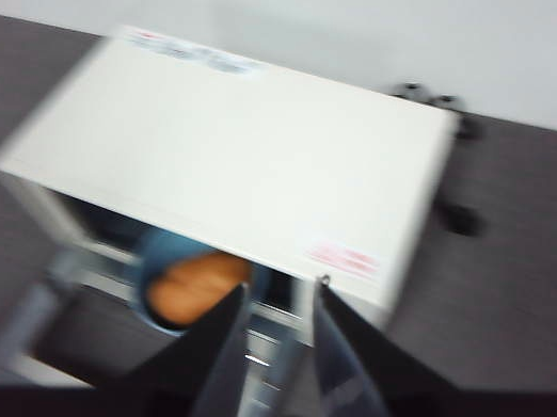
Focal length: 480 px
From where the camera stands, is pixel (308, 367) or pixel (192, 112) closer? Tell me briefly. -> It's pixel (192, 112).
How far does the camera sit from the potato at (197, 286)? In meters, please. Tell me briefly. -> 0.423 m.
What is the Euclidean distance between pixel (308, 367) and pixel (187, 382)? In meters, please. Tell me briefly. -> I'd say 0.465 m.
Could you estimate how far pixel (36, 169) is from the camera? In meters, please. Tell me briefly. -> Looks like 0.413 m.
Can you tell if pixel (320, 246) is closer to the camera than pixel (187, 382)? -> No
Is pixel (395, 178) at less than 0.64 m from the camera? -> Yes
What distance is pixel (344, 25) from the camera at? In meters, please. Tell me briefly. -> It's 0.632 m away.
